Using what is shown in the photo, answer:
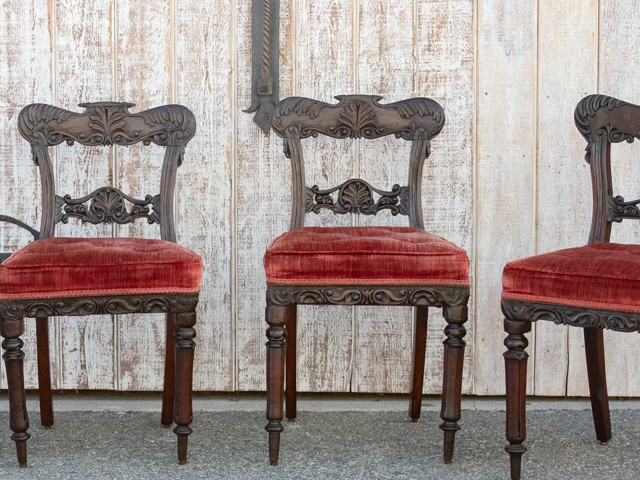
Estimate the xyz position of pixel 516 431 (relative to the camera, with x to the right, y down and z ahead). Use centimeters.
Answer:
(43, 42, 246)

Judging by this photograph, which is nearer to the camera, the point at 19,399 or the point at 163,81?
the point at 19,399

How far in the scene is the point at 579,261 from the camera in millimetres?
2426

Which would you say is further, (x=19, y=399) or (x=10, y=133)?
(x=10, y=133)

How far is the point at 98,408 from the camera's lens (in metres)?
3.02

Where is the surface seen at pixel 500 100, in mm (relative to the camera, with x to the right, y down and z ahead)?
(493, -383, 3058)

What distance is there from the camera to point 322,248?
2494 millimetres

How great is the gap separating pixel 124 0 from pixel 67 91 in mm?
300

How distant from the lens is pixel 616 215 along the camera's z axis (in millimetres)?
2737

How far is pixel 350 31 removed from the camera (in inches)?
119

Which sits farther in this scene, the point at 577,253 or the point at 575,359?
the point at 575,359

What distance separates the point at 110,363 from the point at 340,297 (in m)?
0.91

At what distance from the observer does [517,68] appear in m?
3.05

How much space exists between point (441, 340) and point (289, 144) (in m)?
0.75

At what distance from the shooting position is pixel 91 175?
3016 mm

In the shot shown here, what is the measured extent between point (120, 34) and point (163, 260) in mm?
849

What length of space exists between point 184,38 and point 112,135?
0.42 meters

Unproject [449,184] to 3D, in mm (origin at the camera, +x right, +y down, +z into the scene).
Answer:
(355, -154, 3070)

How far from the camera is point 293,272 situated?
2481 mm

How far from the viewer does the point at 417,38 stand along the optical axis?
304 cm

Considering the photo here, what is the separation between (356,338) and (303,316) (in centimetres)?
16
